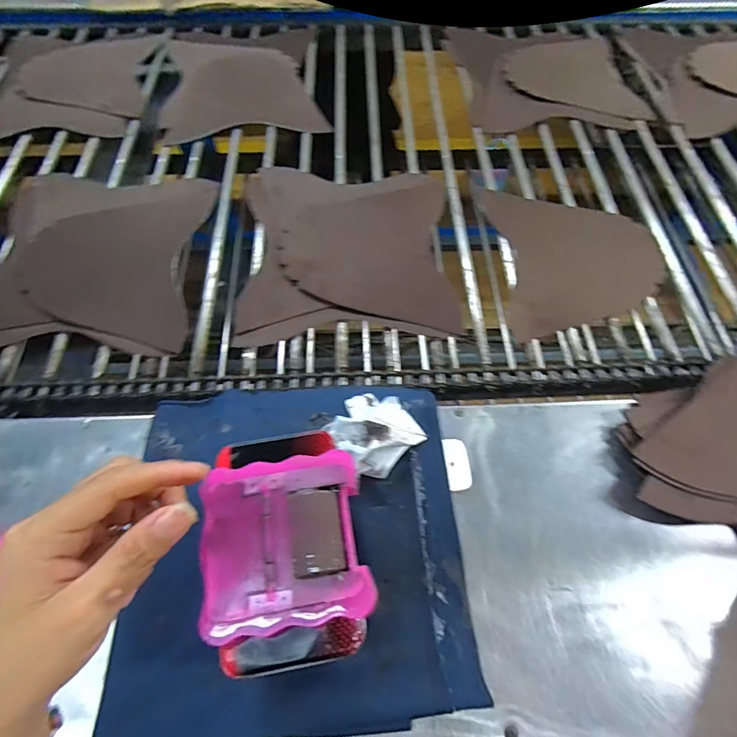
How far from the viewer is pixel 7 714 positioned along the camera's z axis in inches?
6.79

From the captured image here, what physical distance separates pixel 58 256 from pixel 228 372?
296 mm

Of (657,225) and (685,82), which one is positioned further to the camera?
(685,82)

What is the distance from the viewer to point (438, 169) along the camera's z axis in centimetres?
68.4

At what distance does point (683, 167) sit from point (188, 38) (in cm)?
92.3

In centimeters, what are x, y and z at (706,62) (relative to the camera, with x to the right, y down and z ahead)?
(63.3, -57.3, 81.1)

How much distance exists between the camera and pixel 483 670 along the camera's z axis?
363mm

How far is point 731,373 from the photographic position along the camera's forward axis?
1.531 ft

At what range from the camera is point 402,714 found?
341 millimetres

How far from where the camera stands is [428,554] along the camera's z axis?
15.76 inches

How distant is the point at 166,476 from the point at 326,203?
0.514 m

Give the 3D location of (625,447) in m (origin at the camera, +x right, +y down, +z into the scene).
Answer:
(0.263, 0.081, 0.444)

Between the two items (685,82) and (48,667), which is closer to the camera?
(48,667)

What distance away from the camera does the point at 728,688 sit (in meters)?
0.361

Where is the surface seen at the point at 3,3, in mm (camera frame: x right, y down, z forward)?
(-743, -742, 882)

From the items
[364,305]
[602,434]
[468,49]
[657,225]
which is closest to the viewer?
[602,434]

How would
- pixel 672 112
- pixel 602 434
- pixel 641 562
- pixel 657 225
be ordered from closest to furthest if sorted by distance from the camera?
1. pixel 641 562
2. pixel 602 434
3. pixel 657 225
4. pixel 672 112

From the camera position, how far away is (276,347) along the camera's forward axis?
1.722 feet

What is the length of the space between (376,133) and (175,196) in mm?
342

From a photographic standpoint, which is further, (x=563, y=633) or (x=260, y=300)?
(x=260, y=300)

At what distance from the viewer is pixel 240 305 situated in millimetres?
550

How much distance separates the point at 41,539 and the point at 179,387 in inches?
13.16

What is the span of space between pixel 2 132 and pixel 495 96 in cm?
85.0
